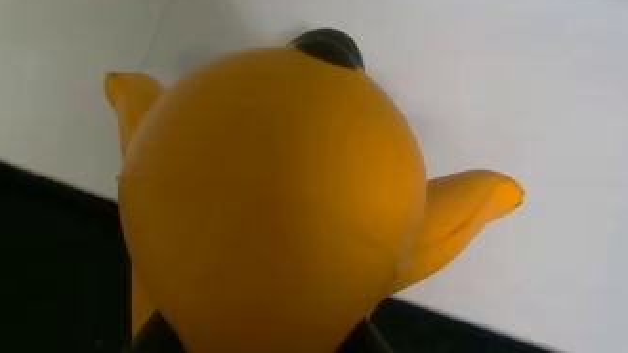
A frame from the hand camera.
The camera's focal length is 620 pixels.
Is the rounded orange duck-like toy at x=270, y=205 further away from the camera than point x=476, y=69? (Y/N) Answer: N
